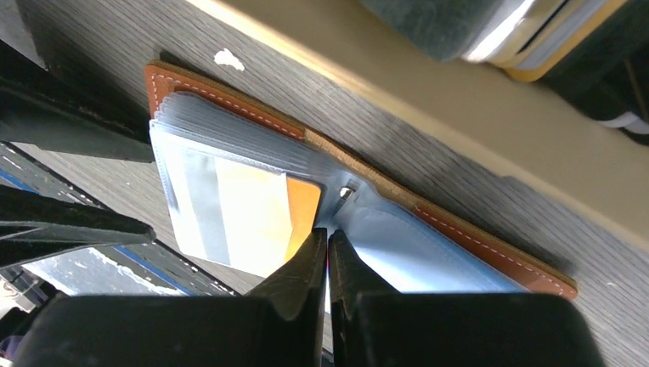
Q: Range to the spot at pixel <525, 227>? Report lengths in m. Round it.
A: 0.11 m
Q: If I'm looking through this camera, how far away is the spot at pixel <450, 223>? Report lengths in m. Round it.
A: 0.12 m
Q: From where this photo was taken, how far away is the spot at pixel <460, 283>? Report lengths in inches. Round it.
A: 5 in
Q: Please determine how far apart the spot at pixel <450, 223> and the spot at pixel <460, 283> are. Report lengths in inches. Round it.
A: 1 in
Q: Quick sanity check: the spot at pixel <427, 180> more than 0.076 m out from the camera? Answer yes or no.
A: Yes
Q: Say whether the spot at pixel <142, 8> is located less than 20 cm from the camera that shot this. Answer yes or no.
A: Yes
